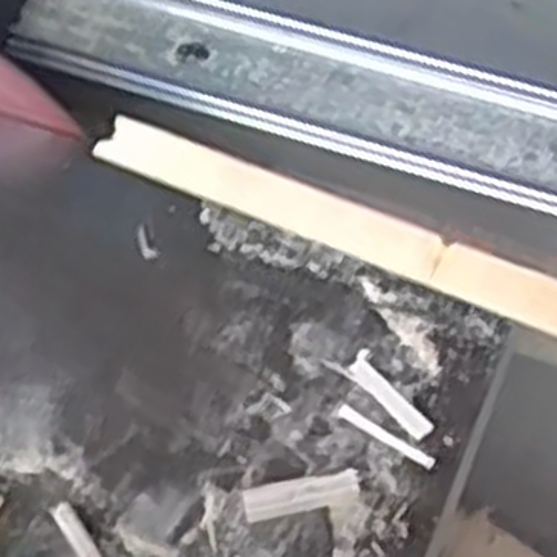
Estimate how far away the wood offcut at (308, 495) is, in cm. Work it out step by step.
Edges: (243, 507), (359, 482)
True size ≈ 7.3 cm
Apparent size = sqrt((359 - 243)^2 + (507 - 482)^2) = 119 px
Focal length ≈ 1140 px
Distance from the camera = focal length * true size / apparent size = 1140 * 7.3 / 119 = 69.9 cm
